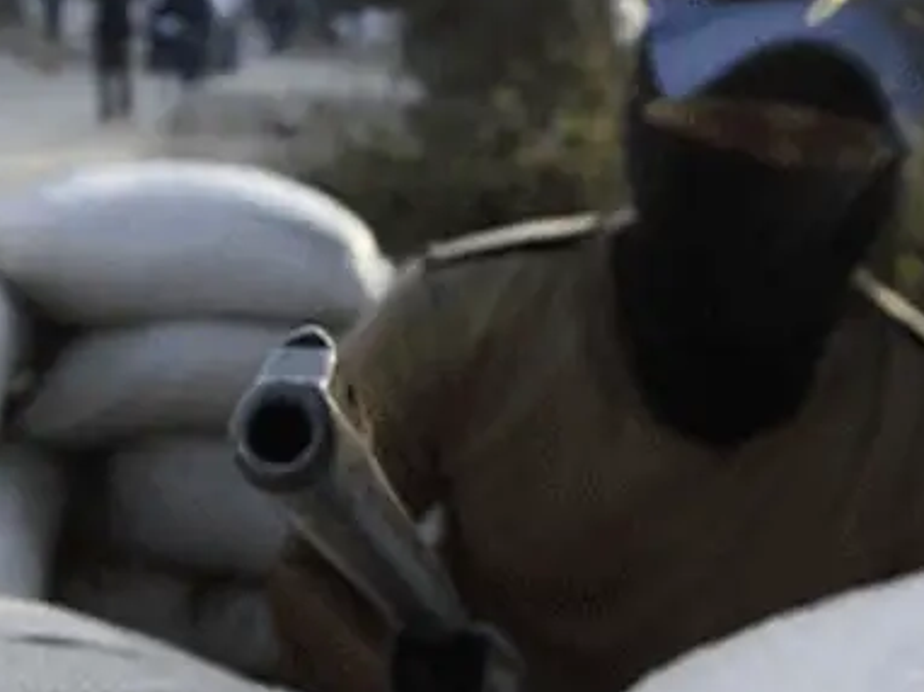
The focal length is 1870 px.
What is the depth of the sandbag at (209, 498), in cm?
240.6
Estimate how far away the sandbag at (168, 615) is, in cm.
242.4
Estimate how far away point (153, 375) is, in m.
2.379
